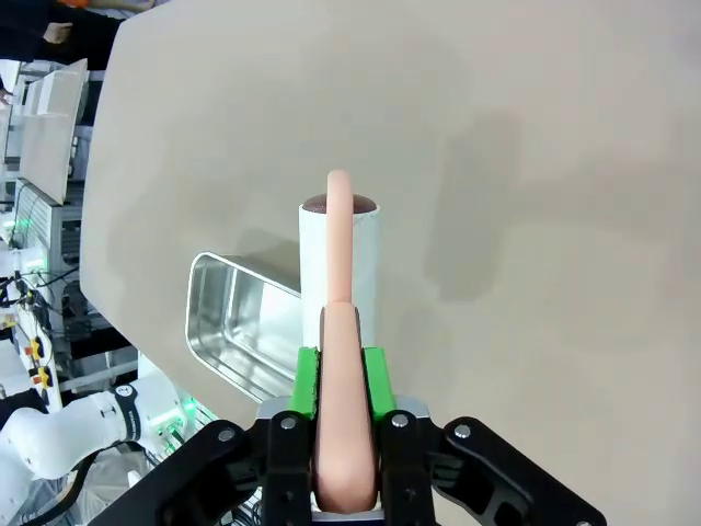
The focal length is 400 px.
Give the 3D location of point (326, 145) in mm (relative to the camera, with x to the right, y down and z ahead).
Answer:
(-24, -120, 372)

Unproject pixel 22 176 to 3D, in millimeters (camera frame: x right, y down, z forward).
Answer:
(-1963, -553, 1738)

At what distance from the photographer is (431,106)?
12.39 inches

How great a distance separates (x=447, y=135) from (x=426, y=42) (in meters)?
0.09

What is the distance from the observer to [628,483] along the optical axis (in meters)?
0.24

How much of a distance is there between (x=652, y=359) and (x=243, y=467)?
0.29m

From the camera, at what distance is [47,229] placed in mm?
1356

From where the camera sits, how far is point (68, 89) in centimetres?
117.3

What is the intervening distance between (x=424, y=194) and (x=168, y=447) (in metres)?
0.78

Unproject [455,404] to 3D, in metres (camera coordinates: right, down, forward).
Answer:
(0.090, 0.118, 0.326)

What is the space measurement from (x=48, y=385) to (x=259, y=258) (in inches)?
69.86

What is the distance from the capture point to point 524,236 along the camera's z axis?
0.940ft

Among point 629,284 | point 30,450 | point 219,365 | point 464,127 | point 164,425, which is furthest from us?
point 164,425

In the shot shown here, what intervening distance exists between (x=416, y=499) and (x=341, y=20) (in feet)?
1.34

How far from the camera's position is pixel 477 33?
0.28 m

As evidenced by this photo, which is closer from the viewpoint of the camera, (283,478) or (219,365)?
(283,478)

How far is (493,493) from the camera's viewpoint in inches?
3.82

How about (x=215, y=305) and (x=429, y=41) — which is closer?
(x=429, y=41)

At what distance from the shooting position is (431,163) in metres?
0.32

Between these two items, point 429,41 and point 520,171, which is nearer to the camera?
point 520,171

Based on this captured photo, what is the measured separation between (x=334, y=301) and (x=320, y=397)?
0.06m

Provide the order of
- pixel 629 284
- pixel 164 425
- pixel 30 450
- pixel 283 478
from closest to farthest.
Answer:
pixel 283 478 < pixel 629 284 < pixel 30 450 < pixel 164 425

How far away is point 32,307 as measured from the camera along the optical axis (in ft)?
4.95
